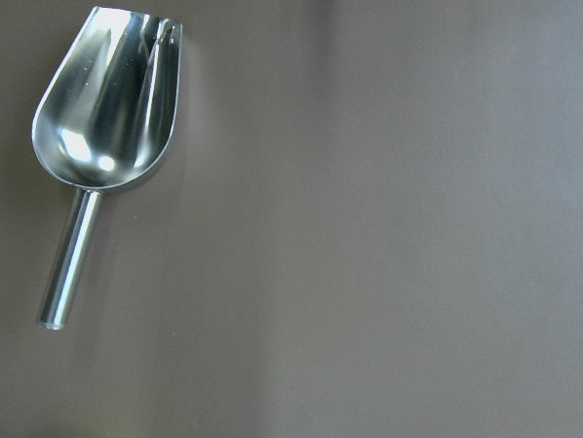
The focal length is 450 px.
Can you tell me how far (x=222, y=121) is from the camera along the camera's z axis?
13.56 inches

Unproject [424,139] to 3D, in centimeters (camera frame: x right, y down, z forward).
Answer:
(9.9, -5.9, 33.6)

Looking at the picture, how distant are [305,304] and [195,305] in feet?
0.27

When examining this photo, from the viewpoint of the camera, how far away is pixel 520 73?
33.4cm

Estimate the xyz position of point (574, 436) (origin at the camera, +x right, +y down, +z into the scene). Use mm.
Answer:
(207, 159, 327)

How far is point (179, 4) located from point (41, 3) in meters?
0.11

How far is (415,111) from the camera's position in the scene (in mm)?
337

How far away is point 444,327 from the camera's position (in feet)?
1.09

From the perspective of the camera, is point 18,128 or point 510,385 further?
point 18,128

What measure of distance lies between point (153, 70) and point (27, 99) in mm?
104

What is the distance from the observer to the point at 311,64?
0.34 metres

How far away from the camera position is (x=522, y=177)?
0.33 m

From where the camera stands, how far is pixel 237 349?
1.116 ft

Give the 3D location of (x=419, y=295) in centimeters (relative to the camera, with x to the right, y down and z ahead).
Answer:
(9.5, 5.6, 33.4)

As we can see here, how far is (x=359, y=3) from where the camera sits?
1.119ft

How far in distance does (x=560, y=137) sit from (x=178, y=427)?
1.174 feet

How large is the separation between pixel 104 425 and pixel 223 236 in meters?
0.17

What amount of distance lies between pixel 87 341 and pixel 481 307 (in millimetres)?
298

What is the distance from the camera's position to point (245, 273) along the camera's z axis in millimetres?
341
